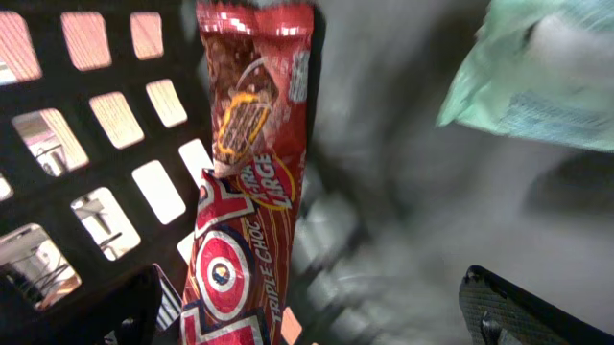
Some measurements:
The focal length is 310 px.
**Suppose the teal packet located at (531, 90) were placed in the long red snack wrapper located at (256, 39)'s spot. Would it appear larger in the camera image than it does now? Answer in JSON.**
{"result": "no"}

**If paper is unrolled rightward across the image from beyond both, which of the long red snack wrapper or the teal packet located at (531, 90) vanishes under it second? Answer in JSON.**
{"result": "the teal packet"}

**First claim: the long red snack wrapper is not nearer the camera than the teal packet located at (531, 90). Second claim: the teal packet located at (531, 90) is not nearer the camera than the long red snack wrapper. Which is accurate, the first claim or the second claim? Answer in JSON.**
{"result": "the first claim"}

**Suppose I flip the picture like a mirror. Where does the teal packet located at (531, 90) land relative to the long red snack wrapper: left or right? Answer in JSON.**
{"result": "left"}

